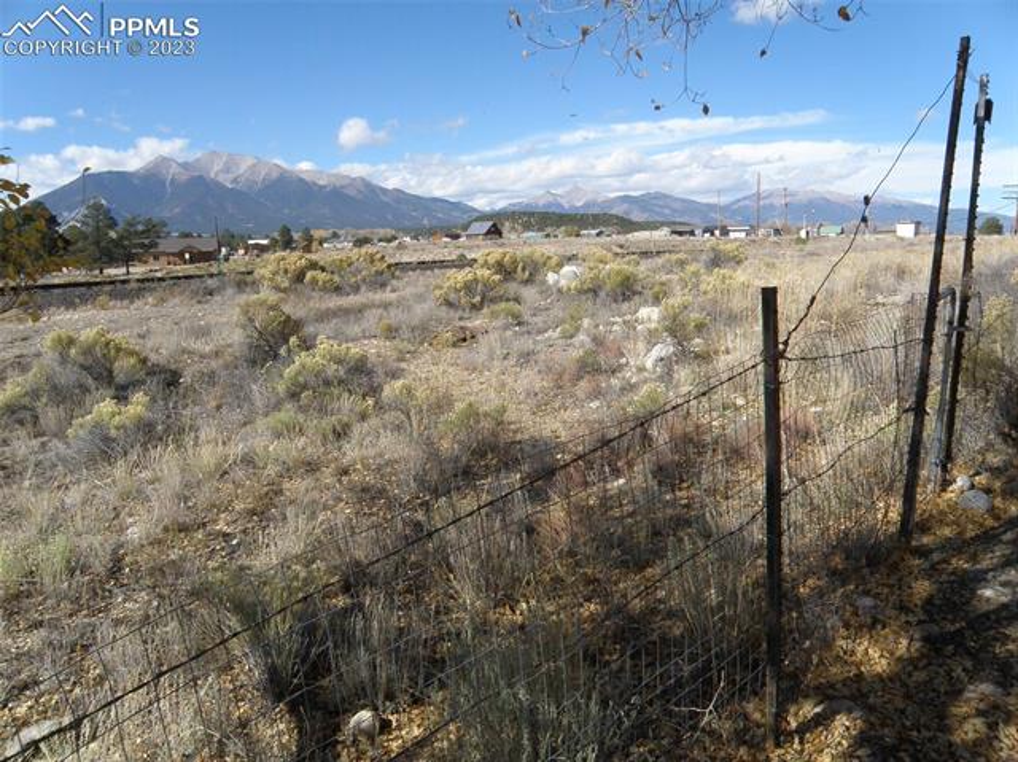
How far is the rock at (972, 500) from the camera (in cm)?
443.7
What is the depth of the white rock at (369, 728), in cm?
243.8
